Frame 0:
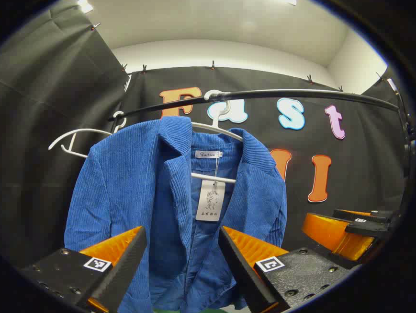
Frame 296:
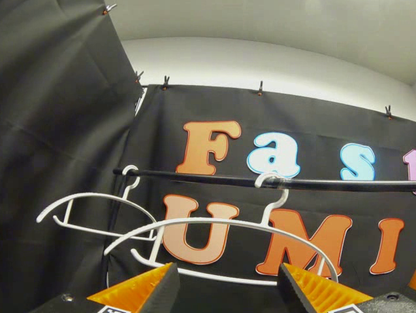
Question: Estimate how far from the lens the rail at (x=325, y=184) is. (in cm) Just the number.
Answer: 24.8

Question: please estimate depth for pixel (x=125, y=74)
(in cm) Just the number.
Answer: 85.9

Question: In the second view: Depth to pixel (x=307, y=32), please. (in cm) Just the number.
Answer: 158.1

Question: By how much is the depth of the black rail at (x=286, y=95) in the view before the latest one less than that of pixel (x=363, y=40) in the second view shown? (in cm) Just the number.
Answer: 115.9

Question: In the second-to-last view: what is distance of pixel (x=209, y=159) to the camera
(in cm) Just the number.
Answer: 28.4

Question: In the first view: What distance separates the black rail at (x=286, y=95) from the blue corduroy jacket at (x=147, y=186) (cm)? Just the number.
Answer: 28.2

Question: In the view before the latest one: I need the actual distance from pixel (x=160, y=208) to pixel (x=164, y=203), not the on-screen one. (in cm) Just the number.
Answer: 1.1

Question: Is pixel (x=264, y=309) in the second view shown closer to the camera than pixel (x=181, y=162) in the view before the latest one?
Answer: no

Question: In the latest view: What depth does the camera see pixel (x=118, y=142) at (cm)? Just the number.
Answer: 92.6

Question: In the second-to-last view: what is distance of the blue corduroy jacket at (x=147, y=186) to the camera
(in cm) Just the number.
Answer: 19.6

